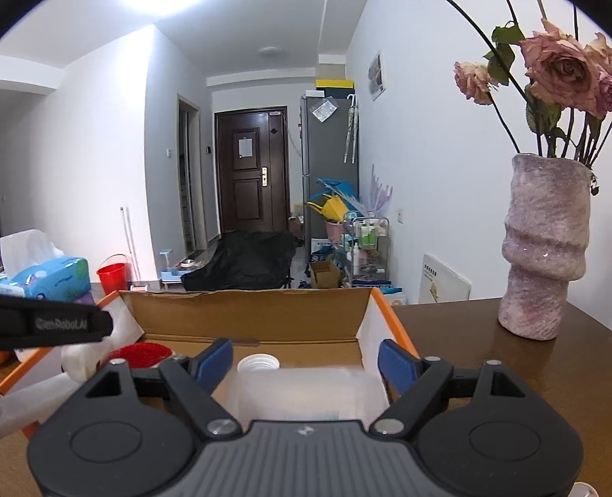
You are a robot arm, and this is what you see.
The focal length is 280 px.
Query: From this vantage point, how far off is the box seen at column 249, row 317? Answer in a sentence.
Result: I'd say 0.323 meters.
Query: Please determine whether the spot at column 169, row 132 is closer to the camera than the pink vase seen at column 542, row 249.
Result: no
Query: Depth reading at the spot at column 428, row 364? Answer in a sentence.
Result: Its depth is about 0.094 meters.
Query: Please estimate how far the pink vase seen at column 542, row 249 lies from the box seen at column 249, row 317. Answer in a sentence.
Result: The distance is about 0.367 meters.
